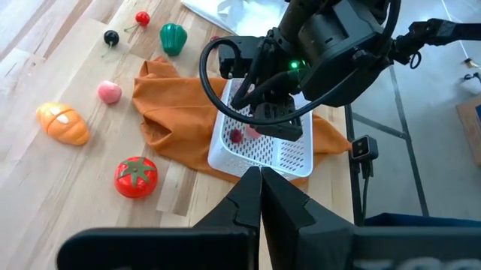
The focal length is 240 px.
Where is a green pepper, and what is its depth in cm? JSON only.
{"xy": [173, 37], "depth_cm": 43.8}
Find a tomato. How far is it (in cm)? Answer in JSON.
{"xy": [135, 176], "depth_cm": 30.4}
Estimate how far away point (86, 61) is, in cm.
39.2
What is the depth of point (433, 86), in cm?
285.4
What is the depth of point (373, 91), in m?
2.303
